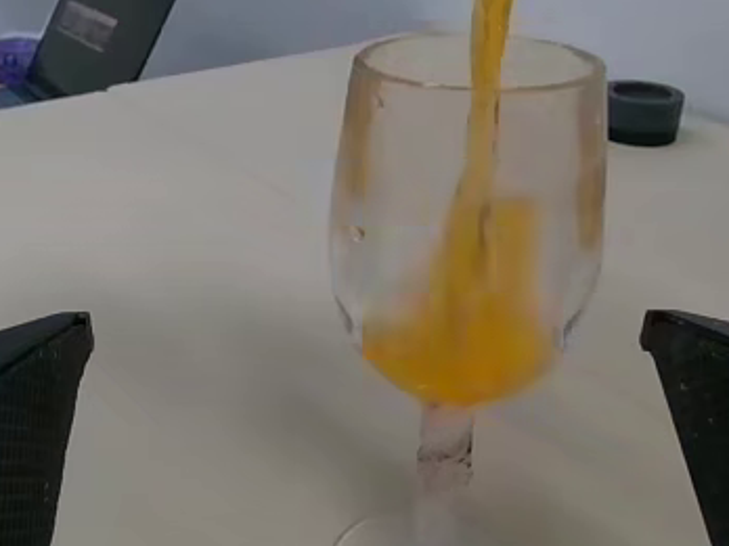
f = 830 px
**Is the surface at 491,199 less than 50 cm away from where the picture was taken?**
Yep.

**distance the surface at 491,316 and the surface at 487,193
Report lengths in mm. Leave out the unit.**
33

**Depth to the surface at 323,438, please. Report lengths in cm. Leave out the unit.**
34.1

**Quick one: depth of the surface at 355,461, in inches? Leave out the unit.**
13.0

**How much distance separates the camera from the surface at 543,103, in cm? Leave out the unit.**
18.4

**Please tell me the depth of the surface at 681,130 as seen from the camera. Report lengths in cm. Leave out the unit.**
71.3

